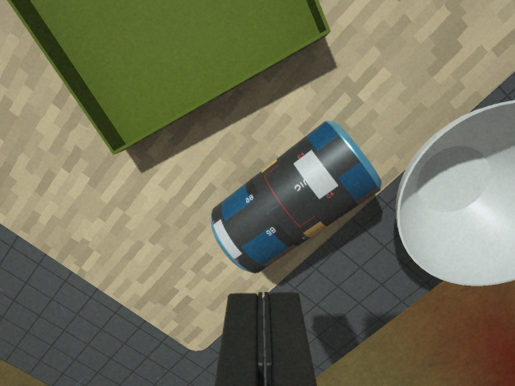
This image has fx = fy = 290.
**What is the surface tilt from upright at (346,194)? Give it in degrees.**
74°

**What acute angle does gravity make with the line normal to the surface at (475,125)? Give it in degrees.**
51°

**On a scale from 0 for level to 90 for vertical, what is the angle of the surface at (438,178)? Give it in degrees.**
0°

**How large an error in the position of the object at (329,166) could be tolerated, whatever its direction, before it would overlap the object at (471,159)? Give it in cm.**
1.2 cm

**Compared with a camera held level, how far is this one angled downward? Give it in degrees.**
70°

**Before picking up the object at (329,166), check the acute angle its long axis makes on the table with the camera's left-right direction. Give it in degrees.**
39°

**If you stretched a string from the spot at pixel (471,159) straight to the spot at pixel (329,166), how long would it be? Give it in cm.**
14.5 cm

